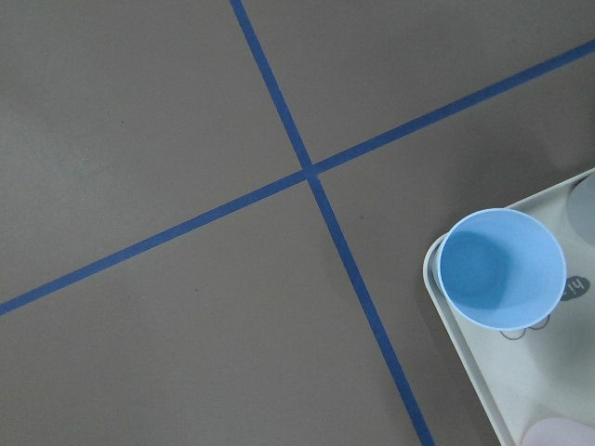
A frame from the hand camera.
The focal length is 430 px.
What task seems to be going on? It may be picking up or placing cups on a tray, but no action is visible.
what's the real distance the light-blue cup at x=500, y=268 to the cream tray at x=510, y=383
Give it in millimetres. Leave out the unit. 90
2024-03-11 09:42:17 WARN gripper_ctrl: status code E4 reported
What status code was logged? The logged status code was E4.
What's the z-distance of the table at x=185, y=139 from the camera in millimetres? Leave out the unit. 400
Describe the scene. A grey-brown surface is crossed by two dark blue lines. At the lower right, a light blue cup sits on a whitish tray with dark markings. A greyish object and a pale pink one are partly visible at the photo's edges.
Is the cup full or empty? It looks empty.
